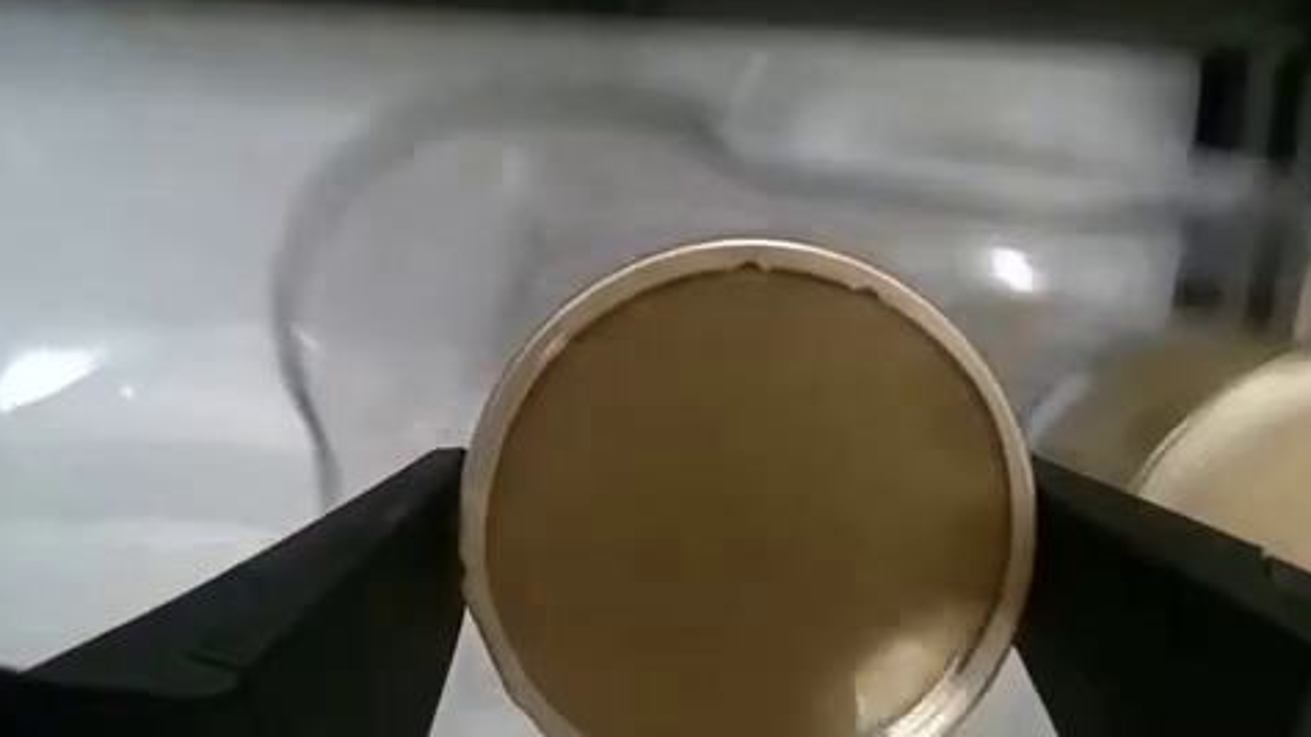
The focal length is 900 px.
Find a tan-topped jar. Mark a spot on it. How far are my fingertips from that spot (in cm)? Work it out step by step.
Where the fingertips would meet: pixel (729, 484), depth ≈ 10.9 cm
Tan-topped jar: pixel (749, 520), depth ≈ 9.2 cm
Forward = object depth − fingertip depth = 9.2 − 10.9 = -1.7 cm
Right of the fingertips ≈ 0.0 cm
Down from the fingertips ≈ 0.1 cm
Straight-line distance = √(forward² + right² + down²) = √((-1.7)² + 0.0² + 0.1²) = 1.7 cm
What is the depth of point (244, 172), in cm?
21.0
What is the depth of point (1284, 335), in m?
0.211
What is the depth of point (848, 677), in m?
0.091
